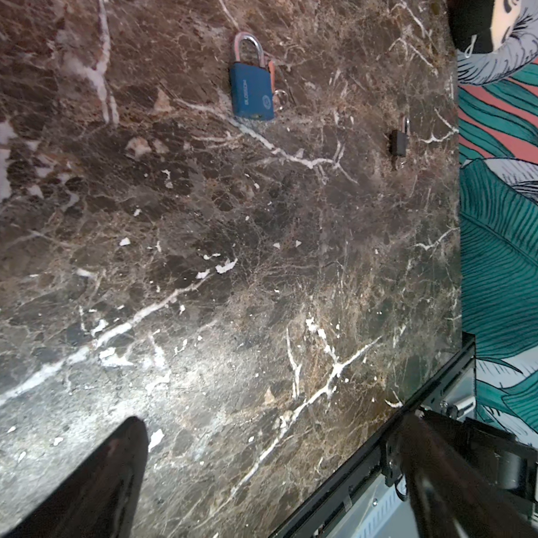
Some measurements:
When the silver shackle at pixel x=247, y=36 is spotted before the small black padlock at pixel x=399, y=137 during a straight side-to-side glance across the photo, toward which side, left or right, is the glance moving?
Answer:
right
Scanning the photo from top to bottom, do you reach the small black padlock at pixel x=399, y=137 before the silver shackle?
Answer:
no
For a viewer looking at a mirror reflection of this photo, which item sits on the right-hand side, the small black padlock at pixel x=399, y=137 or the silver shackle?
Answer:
the silver shackle
